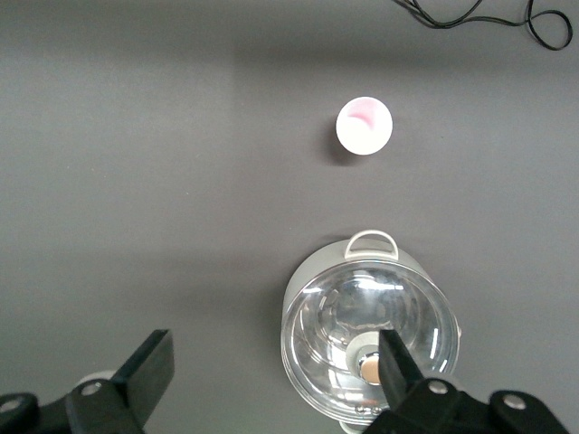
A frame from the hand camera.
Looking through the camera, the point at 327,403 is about 48cm away.
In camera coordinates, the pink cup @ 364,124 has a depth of 55cm.
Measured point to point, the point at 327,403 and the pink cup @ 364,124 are 42cm apart.
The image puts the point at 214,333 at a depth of 62cm.
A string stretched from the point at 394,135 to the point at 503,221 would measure 23cm.
